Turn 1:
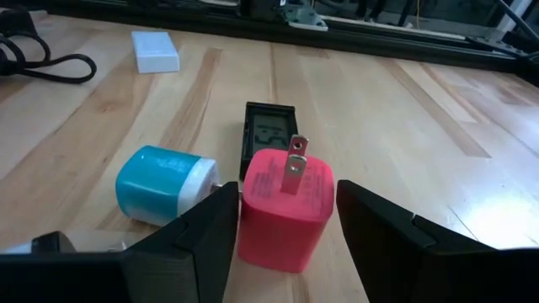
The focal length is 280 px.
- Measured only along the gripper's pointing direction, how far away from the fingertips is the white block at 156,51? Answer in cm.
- To be level with the white block at 156,51, the gripper must still advance 15.6 cm.
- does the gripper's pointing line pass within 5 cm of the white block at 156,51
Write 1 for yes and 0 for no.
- 0
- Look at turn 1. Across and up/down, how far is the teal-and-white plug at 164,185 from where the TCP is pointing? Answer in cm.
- Lining the jaws up with the teal-and-white plug at 164,185 requires a translation of 5.2 cm to the left and 0.4 cm up.
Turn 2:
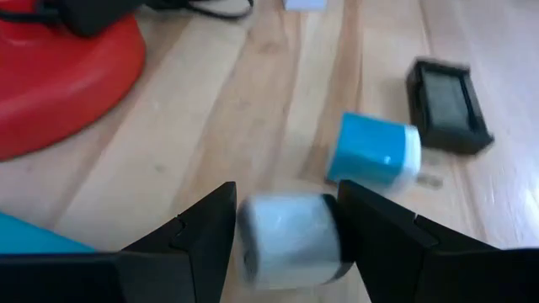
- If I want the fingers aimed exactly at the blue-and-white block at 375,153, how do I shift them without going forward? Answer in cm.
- Getting the TCP in line with the blue-and-white block at 375,153 takes 3.4 cm to the right and 1.4 cm up.
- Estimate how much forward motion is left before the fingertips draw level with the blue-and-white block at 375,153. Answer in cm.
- Along the tool axis, the blue-and-white block at 375,153 sits beyond the tool tip by 1.1 cm.
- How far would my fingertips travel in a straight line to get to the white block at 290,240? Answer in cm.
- Right now, the white block at 290,240 is 2.5 cm from the gripper tips.
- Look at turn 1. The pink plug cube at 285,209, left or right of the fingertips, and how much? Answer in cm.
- To be in line with the pink plug cube at 285,209, the fingertips should slide 0.5 cm to the left.
